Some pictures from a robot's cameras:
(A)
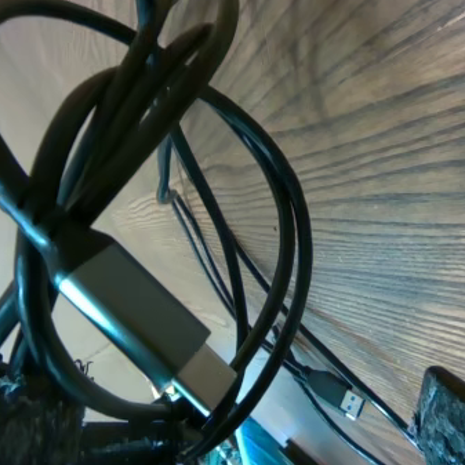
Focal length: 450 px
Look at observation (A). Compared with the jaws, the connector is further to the right in the image.
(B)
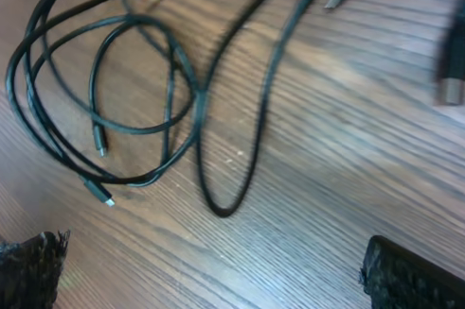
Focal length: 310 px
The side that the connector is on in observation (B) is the left.
